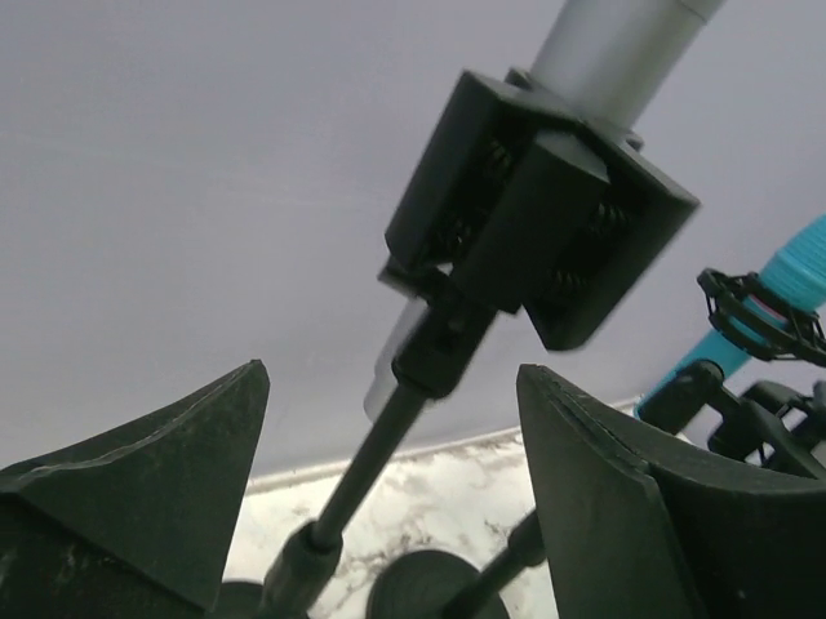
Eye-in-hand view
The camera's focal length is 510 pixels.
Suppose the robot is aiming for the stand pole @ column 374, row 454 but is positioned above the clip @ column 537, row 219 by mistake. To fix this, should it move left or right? Left
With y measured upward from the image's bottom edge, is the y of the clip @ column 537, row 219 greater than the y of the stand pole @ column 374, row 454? Yes
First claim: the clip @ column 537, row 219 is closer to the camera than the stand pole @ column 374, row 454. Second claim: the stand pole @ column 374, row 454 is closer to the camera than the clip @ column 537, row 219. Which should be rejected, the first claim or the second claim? The second claim
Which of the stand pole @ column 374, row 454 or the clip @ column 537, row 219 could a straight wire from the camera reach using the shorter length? The clip
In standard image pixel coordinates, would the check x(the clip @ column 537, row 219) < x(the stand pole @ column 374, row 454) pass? No
